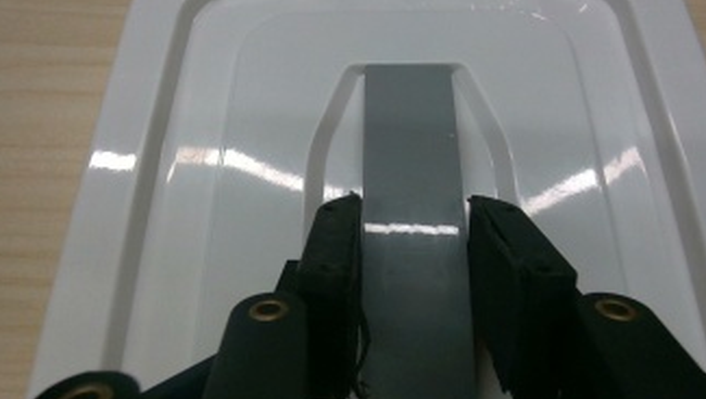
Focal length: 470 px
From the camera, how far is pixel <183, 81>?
0.151 meters.
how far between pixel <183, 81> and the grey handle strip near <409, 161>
I get 0.083 meters.
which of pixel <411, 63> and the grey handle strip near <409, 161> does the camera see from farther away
Pixel <411, 63> is further.
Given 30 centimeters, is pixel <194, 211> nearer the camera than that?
Yes
